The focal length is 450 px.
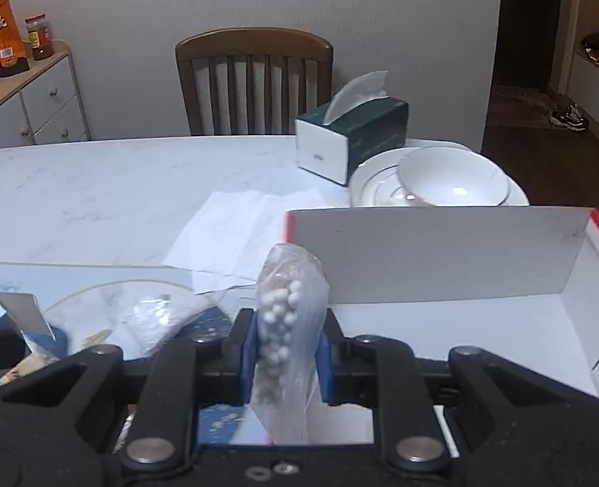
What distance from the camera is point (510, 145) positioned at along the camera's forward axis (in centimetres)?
222.3

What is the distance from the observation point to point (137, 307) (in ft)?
1.29

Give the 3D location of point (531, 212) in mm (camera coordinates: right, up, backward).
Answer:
(200, 24, -357)

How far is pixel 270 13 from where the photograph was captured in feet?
3.74

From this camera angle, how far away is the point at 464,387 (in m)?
0.08

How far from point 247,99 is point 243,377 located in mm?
1286

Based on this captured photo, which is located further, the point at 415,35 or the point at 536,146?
the point at 536,146

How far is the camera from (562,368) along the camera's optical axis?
35.0 centimetres

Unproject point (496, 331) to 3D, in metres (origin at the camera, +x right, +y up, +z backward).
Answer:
(0.180, -0.083, -0.389)

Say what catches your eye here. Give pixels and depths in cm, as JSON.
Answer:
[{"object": "green tissue box", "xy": [350, 139], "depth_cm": 54.0}, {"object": "wooden chair", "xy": [255, 81], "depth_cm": 125.7}]

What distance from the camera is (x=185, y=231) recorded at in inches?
20.41

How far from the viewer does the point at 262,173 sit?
24.09 inches

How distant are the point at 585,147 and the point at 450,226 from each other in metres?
2.45

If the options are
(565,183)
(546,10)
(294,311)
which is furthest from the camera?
(546,10)

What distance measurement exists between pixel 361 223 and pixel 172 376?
11.78 inches

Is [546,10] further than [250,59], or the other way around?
[546,10]

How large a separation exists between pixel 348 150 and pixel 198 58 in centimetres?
83.2

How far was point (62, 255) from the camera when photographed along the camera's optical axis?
1.608 feet
